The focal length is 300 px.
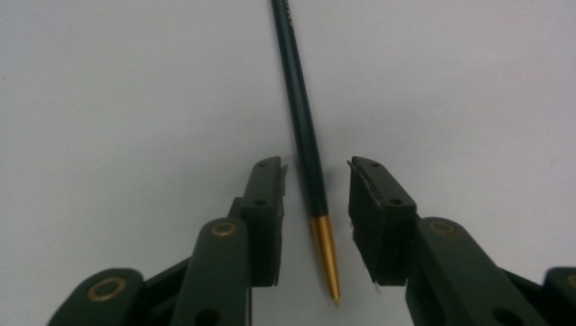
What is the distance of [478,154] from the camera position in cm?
12.9

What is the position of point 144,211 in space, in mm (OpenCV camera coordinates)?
(-54, 18, 111)

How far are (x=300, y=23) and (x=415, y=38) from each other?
4.7 cm

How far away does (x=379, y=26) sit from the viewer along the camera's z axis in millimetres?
117

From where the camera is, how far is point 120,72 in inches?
4.14

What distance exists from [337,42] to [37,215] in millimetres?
129

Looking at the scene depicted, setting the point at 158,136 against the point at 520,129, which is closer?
the point at 158,136

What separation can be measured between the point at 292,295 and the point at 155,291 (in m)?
0.075

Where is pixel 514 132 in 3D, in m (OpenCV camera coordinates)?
(0.101, -0.014, 0.131)

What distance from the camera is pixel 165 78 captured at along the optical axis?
4.24 inches

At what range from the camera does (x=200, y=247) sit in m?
0.061

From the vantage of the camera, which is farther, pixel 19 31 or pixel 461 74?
pixel 461 74

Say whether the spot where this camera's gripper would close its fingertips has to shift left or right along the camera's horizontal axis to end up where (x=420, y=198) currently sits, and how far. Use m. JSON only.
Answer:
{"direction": "right", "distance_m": 0.048}

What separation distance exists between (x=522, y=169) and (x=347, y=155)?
84mm

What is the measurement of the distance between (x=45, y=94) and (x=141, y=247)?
65mm

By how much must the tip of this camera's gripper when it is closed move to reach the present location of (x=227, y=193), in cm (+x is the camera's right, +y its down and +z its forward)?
(-3.3, 0.4, 0.2)

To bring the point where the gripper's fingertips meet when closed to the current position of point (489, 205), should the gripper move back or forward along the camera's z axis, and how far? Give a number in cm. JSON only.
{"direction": "forward", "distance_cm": 1.9}

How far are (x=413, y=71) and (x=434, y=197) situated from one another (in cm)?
5.5

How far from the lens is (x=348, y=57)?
0.116 metres

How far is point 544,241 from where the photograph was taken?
0.139 m

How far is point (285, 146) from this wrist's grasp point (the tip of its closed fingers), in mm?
18

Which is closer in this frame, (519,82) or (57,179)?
(57,179)

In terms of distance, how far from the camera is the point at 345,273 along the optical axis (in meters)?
0.126

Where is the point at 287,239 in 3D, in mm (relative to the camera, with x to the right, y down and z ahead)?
(0, 31, 121)

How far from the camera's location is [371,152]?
0.400 ft
